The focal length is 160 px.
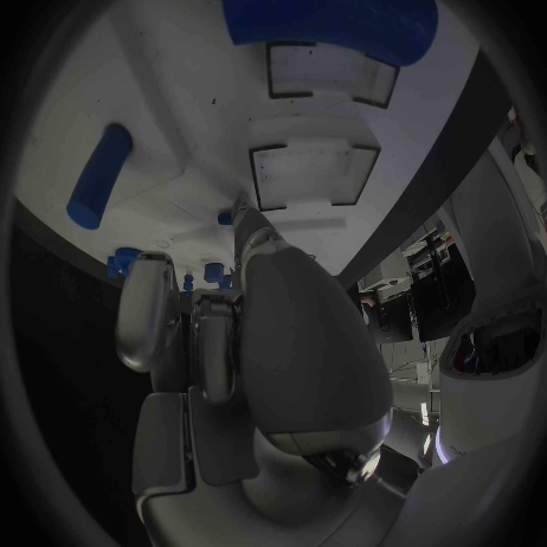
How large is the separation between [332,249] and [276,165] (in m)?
0.121

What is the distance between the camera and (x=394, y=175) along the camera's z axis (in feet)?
0.322

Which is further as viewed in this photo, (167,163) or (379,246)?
(379,246)

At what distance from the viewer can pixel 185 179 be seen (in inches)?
3.61

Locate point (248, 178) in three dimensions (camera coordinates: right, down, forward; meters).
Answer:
(-0.017, -0.053, 0.100)

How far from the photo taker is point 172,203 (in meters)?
0.106

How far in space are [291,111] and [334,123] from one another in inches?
0.92

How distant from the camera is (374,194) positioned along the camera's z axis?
0.389 ft

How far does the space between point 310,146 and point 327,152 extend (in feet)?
0.039

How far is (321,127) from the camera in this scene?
0.217 feet

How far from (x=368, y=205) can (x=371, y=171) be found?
6.7 centimetres

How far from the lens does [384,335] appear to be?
4.771 ft

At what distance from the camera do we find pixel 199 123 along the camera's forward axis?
6.4cm

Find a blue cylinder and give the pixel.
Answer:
(97, 178)

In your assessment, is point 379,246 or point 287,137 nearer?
point 287,137

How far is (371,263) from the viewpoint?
275 millimetres

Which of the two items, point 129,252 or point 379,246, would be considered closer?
point 129,252

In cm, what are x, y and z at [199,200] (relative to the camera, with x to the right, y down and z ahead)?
(-5.8, -4.6, 11.1)
